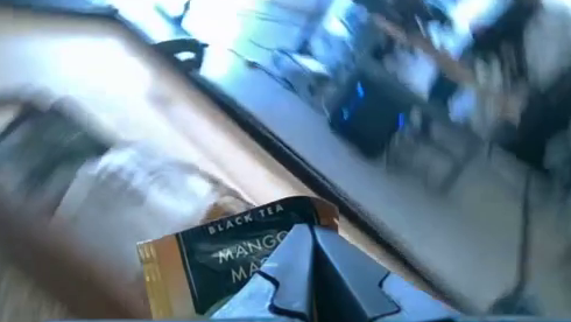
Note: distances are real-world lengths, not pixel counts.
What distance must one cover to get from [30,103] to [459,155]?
3.285 metres

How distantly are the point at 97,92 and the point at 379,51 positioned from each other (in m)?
2.886

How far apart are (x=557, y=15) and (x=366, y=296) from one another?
3363 millimetres

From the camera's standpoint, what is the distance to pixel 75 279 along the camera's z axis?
0.688 ft

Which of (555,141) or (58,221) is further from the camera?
(555,141)

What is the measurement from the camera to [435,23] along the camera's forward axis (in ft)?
9.462

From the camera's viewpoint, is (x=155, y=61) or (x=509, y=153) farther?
(x=509, y=153)

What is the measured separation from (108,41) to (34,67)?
0.154m

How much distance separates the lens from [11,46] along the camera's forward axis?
0.417 m

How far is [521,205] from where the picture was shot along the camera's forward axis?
3079 mm

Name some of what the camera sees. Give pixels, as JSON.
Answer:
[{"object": "black-and-gold sachet", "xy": [216, 268]}]

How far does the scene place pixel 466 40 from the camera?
112.98 inches

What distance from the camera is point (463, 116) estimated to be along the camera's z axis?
9.856ft

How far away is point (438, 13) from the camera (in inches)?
113.13

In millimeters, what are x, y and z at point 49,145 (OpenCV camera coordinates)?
(-158, -10, 251)

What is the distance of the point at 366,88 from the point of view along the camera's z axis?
2.846 m

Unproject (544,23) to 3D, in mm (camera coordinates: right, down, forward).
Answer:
(1822, -962, 2696)

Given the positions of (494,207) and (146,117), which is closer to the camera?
(146,117)
